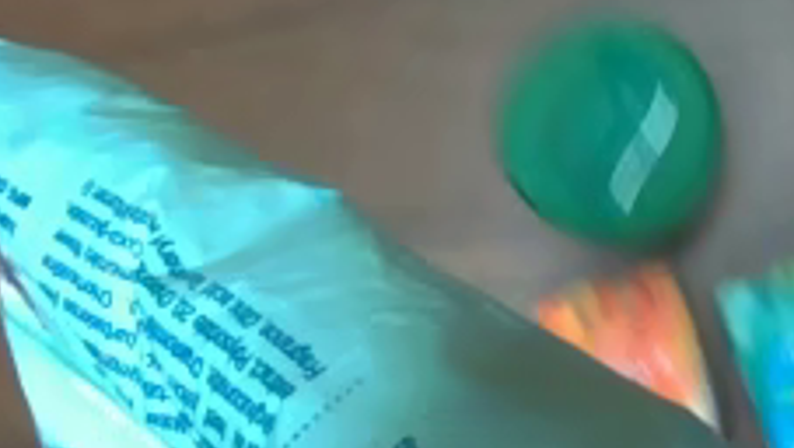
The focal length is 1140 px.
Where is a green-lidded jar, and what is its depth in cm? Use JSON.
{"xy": [613, 127], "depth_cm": 33.2}
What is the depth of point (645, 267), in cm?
41.3
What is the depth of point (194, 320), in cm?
8.9
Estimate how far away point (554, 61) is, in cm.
33.4
